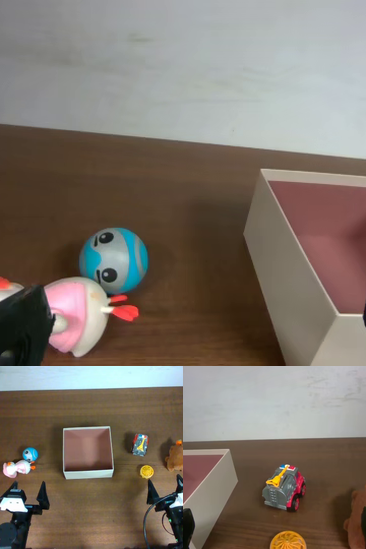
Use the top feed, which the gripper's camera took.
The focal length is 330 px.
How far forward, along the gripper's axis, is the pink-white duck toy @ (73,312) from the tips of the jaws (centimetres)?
9.6 centimetres ahead.

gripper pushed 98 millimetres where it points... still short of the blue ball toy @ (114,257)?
Yes.

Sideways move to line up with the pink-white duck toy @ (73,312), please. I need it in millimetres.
About 96 millimetres to the left, I think.

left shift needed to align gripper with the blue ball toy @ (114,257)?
Yes.

